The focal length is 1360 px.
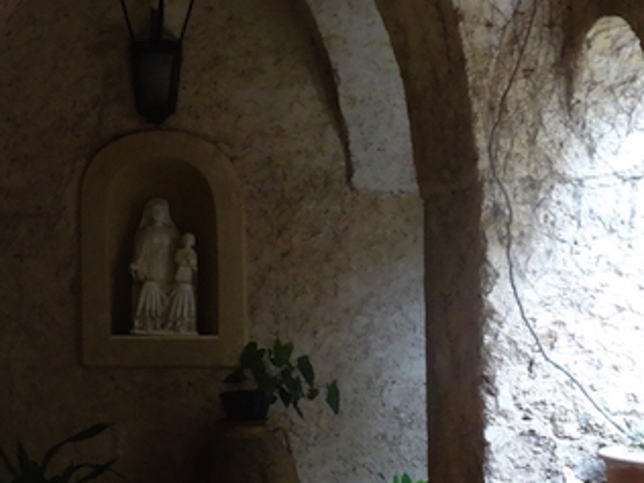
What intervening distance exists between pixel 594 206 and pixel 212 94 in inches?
140

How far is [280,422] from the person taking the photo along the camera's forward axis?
7955 millimetres

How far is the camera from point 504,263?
485 centimetres

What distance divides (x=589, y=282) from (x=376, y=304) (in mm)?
3260

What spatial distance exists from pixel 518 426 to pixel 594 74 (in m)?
1.21

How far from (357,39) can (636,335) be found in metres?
3.33

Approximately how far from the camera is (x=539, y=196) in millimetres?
4853

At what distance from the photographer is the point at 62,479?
6.27m

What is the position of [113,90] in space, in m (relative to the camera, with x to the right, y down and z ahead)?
(-1.21, -0.88, 7.91)

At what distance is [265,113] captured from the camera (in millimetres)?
8032

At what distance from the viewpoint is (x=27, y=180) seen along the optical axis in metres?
7.89

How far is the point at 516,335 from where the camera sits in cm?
487

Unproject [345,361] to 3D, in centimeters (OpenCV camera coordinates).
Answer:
(12, 69, 806)

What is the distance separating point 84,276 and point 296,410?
1432 millimetres

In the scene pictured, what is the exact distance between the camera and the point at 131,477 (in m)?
7.92

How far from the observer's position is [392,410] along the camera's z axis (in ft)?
26.4

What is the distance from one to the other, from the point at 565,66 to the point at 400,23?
0.88 m

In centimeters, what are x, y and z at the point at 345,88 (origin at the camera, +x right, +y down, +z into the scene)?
(12, -86, 788)
